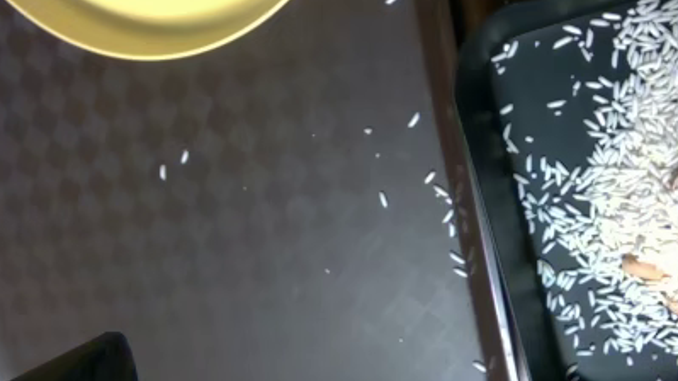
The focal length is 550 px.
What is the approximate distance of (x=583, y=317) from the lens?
216mm

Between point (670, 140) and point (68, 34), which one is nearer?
point (670, 140)

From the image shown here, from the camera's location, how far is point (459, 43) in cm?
20.2

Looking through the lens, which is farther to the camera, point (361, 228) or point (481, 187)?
point (361, 228)

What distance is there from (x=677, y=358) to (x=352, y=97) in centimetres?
16.7

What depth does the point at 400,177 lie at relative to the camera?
224mm

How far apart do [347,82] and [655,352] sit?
0.541 feet

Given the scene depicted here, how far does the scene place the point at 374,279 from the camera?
240mm

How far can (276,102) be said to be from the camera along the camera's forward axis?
23.2 cm

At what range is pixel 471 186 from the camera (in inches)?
8.50

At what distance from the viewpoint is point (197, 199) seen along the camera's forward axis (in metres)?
0.256

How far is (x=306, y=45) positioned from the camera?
0.725 feet

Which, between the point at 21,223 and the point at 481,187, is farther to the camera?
the point at 21,223

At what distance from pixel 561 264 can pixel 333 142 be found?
10.5 centimetres

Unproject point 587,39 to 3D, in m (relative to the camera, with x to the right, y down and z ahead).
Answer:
(0.089, -0.054, 0.188)

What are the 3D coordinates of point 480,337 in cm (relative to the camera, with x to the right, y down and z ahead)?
(6.1, 6.3, 23.2)

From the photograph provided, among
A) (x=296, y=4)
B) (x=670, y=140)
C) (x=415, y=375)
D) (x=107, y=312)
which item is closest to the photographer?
(x=670, y=140)

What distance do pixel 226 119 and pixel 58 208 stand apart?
0.104m

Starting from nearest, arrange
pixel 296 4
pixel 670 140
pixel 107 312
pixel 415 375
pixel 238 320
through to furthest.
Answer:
pixel 670 140 < pixel 296 4 < pixel 415 375 < pixel 238 320 < pixel 107 312

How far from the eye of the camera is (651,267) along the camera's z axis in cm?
20.0

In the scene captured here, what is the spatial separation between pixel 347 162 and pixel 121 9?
11.4 cm

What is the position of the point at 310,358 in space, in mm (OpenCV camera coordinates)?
(-13, 78, 261)

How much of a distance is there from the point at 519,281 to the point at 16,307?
10.21 inches
